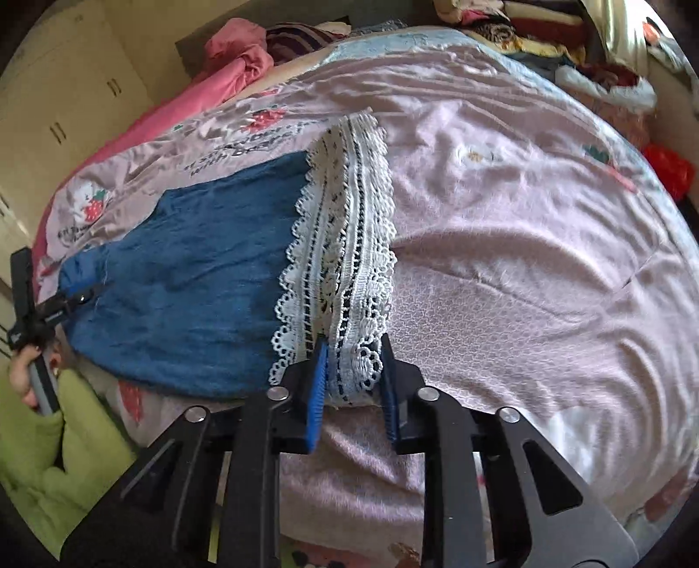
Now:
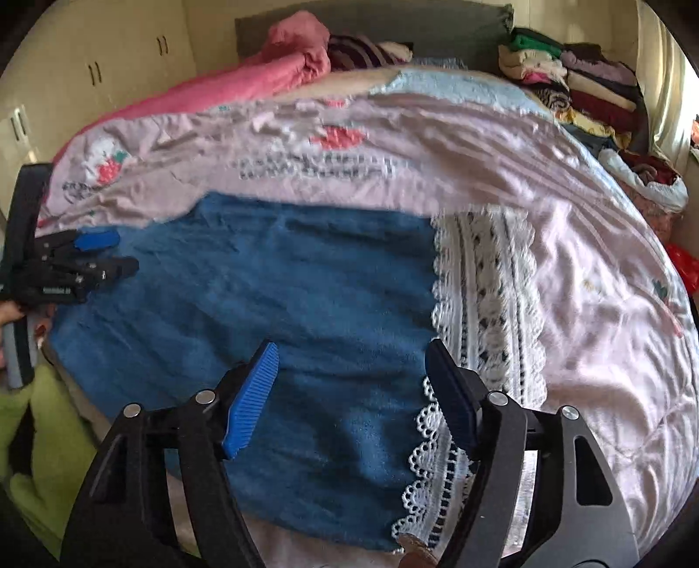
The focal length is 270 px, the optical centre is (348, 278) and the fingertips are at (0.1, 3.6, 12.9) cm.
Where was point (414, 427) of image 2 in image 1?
[278, 284]
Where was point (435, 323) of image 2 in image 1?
[299, 210]
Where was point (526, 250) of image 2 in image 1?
[370, 134]
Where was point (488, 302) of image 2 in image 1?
[337, 183]
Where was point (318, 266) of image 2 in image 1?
[231, 207]
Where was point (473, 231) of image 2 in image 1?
[332, 141]
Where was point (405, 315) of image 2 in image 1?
[283, 213]
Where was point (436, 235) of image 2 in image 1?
[307, 155]
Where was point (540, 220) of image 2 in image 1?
[418, 119]
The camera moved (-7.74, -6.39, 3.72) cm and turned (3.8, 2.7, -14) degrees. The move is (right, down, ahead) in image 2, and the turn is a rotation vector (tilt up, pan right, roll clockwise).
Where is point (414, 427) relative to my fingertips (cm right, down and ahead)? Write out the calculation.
Same point in image 1: (278, 284)
Lens distortion: significant, but it mostly cancels in the depth
With the camera's turn undone = (278, 284) rotated by (-3.8, -2.7, 14) degrees = (263, 283)
Parallax in x = 263 − 414 = -151 px
Pixels from centre = 263 − 348 = -85 px
Depth = (focal length × move right − pixels from centre × move ahead) ÷ parallax = (270 × (-7.74) − (-85) × 3.72) ÷ (-151) = (-2089.8 − (-316.2)) ÷ (-151) = -1773.6 ÷ (-151) = 11.7 cm
Right of the camera ≈ 3.3 cm
Down from the camera ≈ 7.5 cm
From the fingertips = (right, down, depth) − fingertips = (3.3, 7.5, 11.7) − (0.1, 3.6, 12.9) = (3.2, 3.9, -1.2) cm
Between the fingers? no
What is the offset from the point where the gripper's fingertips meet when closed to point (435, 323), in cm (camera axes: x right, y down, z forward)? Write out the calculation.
Same point in image 1: (299, 210)
Lens distortion: small
With the camera's turn undone = (299, 210) rotated by (-3.8, -2.7, 14) degrees = (302, 217)
Parallax in x = 302 − 435 = -133 px
Pixels from centre = 302 − 348 = -46 px
Depth = (focal length × move right − pixels from centre × move ahead) ÷ parallax = (270 × (-7.74) − (-46) × 3.72) ÷ (-133) = (-2089.8 − (-171.12)) ÷ (-133) = -1918.68 ÷ (-133) = 14.4 cm
Right of the camera ≈ 4.9 cm
Down from the camera ≈ 2.5 cm
From the fingertips = (right, down, depth) − fingertips = (4.9, 2.5, 14.4) − (0.1, 3.6, 12.9) = (4.8, -1.1, 1.5) cm
Between the fingers? no
